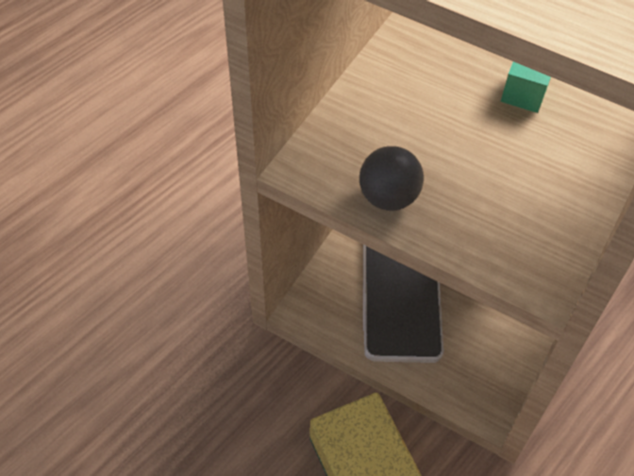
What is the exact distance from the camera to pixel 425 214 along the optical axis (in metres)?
0.579

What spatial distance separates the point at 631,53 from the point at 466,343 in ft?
1.342

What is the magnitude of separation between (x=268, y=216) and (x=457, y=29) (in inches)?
10.93

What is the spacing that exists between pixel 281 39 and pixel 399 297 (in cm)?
31.0

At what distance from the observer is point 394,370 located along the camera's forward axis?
2.413 feet

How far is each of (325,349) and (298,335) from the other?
2.7 cm

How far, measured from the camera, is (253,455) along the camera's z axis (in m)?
0.707

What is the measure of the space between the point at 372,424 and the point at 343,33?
30.1cm

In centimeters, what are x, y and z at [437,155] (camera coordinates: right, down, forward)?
(8.5, -5.8, 60.8)

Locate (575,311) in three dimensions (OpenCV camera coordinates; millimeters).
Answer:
(154, 43, 510)

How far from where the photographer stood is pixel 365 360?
2.430ft

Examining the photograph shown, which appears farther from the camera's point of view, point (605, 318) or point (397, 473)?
point (605, 318)

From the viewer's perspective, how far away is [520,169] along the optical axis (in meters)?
0.602

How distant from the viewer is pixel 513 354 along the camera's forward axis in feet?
2.447

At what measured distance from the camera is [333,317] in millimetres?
764

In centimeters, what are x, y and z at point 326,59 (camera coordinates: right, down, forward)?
(0.7, -12.6, 61.1)

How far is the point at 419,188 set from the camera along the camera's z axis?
558 mm

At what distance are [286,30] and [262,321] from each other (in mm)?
309

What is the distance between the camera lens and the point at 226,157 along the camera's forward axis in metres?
0.883
